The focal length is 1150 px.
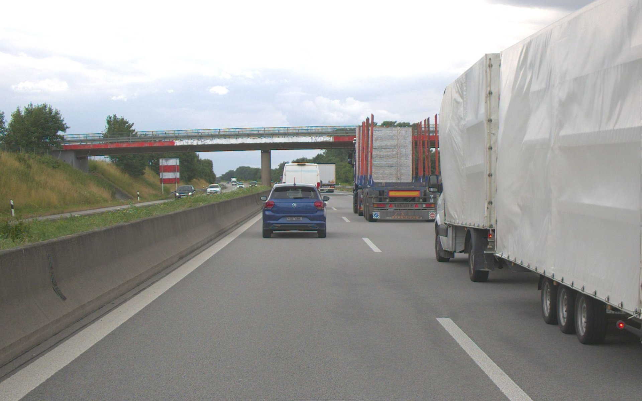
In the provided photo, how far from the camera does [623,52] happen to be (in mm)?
9193

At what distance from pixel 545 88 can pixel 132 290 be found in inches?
250

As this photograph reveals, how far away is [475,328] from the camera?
11887 mm

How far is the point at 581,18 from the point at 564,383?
362 centimetres

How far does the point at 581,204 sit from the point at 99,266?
623 centimetres

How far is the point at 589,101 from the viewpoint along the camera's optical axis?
10136 mm

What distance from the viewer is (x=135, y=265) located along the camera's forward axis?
16.4m

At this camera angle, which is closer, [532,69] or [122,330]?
[122,330]

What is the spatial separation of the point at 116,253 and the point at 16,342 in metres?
5.75

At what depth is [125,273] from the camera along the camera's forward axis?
15303mm

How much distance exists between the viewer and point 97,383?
871 centimetres

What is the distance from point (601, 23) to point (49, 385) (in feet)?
17.9

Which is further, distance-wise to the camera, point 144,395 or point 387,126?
point 387,126

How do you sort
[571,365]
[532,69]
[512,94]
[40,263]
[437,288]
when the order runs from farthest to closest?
1. [437,288]
2. [512,94]
3. [532,69]
4. [40,263]
5. [571,365]

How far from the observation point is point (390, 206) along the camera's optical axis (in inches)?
1588

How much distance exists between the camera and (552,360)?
978cm

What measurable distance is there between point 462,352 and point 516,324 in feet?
7.18

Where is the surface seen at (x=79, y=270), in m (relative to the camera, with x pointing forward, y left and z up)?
(12.95, 2.71, -0.83)

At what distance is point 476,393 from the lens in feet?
27.3

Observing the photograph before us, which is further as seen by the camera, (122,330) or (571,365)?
(122,330)

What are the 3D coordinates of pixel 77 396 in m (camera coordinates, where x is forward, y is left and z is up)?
(8.09, 1.70, -1.41)

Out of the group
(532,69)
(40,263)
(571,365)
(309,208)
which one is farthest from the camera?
(309,208)

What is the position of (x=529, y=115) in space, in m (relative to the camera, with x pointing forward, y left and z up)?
(12.34, -2.27, 0.87)
